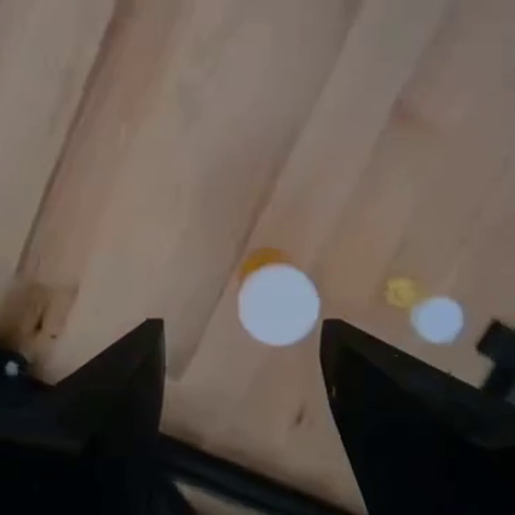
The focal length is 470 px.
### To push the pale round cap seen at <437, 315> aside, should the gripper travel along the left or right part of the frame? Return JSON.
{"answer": "right"}

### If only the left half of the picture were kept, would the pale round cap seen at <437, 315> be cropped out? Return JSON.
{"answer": "yes"}

